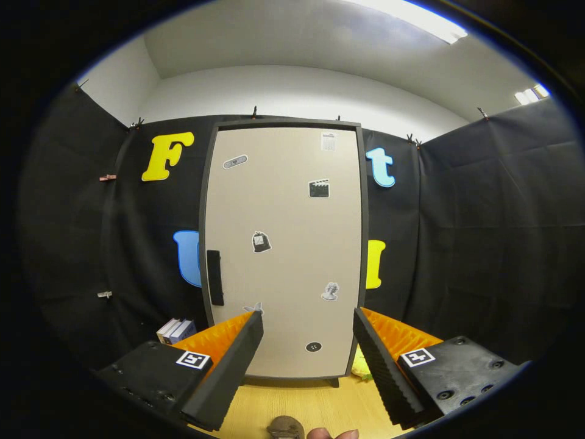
Q: Say the depth of the black vertical handle near <214, 277>.
A: roughly 421 millimeters
Q: what's the real distance the black vertical handle near <214, 277> to the shoe cabinet near <285, 250>
A: roughly 183 millimeters
Q: Which is the more faraway one, the point at <470, 265> or the point at <364, 231>?
A: the point at <470, 265>
